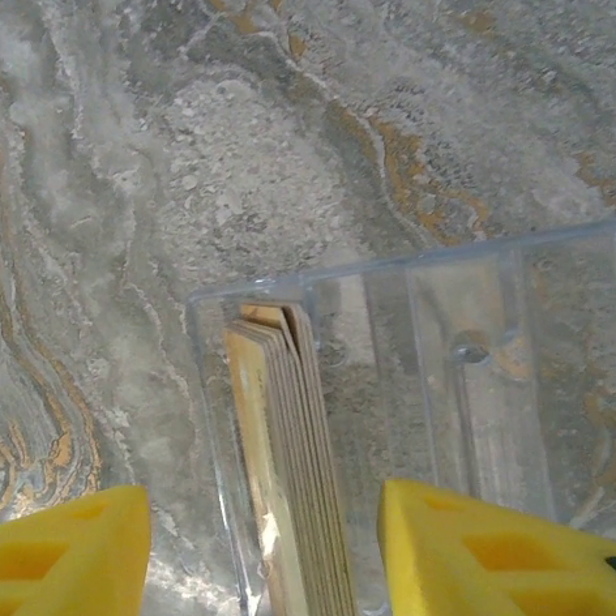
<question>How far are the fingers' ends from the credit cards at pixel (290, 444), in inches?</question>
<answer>0.5</answer>
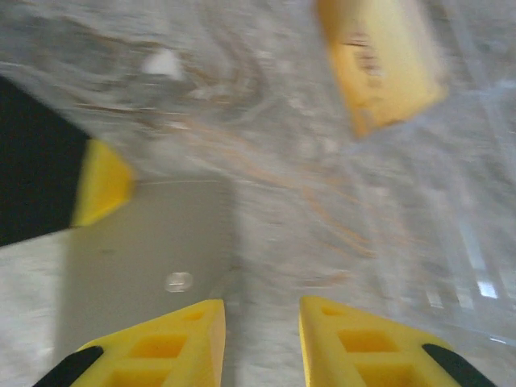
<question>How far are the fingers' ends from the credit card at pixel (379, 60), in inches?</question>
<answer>4.7</answer>
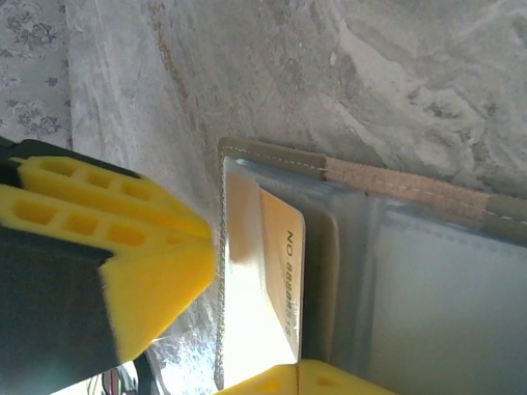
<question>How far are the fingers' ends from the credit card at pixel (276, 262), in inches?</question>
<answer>1.2</answer>
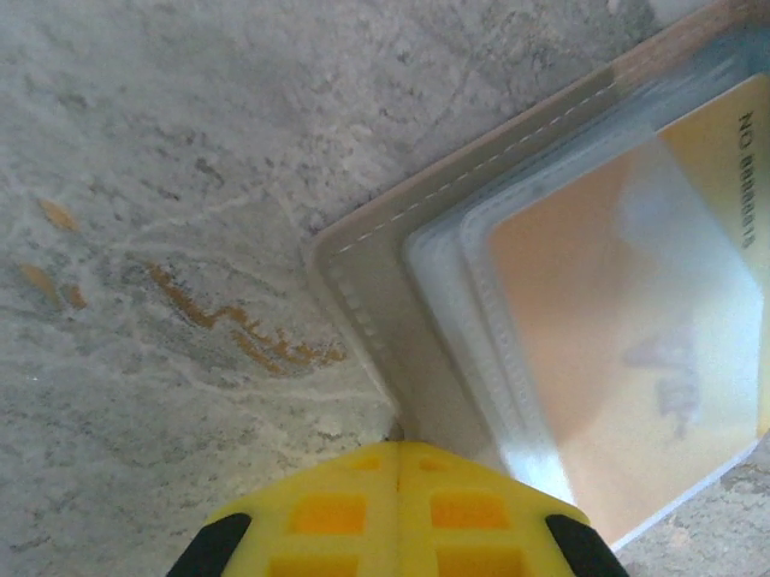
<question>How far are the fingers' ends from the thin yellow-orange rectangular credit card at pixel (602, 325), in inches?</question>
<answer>1.9</answer>
